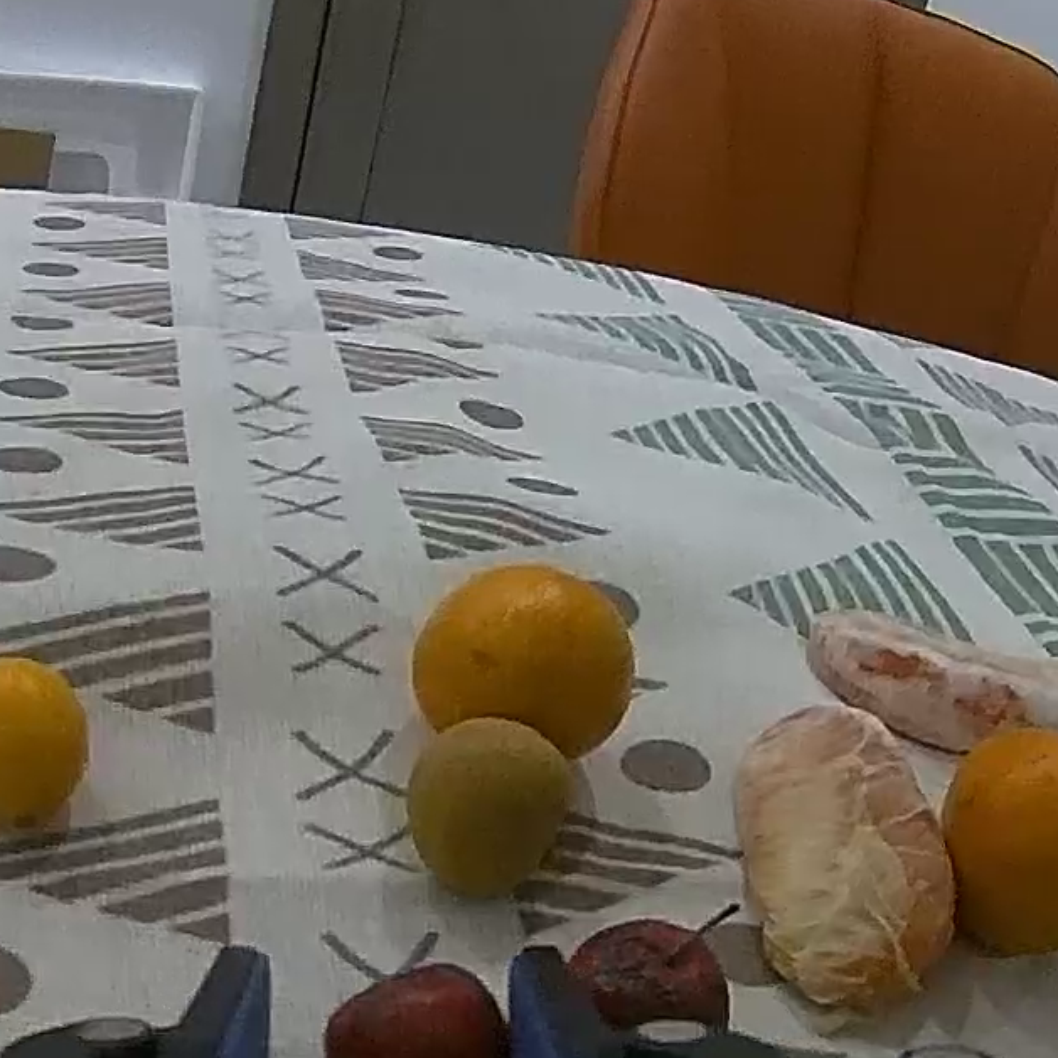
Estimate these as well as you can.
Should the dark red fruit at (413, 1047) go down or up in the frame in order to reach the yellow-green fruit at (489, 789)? up
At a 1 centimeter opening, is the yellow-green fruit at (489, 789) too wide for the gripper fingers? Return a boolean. true
